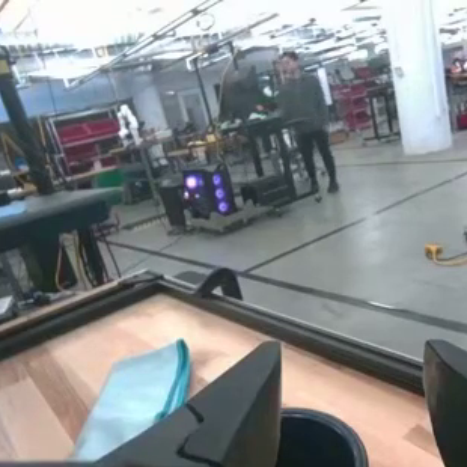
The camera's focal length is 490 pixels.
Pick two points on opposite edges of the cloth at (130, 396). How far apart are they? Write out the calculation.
Real size ~ 11.5 cm
Edges: (83, 426), (189, 360)
Size in pixels = sqrt((189 - 83)**2 + (426 - 360)**2) = 125 px
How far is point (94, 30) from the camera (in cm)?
518.4
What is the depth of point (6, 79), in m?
1.369
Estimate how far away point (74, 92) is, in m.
5.305
